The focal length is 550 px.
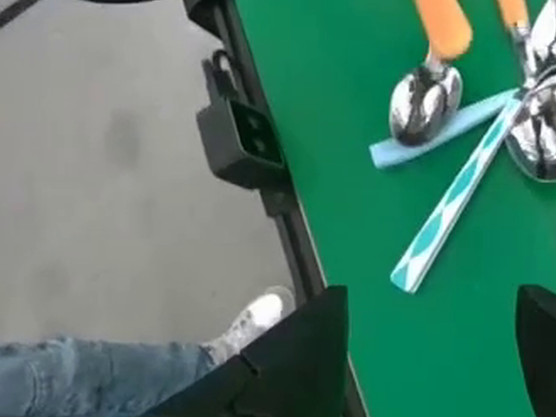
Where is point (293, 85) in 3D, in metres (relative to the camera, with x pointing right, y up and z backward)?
(0.011, 0.082, -0.369)

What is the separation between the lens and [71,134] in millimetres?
1802

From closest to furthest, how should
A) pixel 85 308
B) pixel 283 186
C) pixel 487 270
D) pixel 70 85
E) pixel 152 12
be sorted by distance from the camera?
1. pixel 487 270
2. pixel 283 186
3. pixel 85 308
4. pixel 152 12
5. pixel 70 85

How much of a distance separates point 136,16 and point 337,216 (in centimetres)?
161.7

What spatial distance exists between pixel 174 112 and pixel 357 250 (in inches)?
52.76

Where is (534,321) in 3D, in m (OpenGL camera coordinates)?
(0.044, -0.020, -0.089)

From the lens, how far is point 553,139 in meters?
0.257

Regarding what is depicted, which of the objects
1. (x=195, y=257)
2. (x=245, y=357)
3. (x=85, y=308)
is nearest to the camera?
(x=245, y=357)

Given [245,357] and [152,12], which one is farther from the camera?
[152,12]

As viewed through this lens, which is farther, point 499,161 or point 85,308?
point 85,308

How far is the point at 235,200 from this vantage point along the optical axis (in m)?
1.416

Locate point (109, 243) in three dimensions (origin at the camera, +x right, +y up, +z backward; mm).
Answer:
(-454, -98, -1615)

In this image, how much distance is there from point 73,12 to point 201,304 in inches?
44.50

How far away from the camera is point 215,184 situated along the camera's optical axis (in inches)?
57.43

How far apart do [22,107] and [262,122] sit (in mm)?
1821

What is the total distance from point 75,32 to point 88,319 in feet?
3.056

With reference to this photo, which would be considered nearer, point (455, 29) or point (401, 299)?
point (455, 29)

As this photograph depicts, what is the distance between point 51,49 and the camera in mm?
1955

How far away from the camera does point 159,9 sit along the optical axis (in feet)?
5.624

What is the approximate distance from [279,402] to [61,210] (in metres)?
1.800

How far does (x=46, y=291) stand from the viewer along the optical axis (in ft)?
5.613

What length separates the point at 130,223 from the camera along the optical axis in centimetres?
158.8

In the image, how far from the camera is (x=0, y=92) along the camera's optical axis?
6.725ft
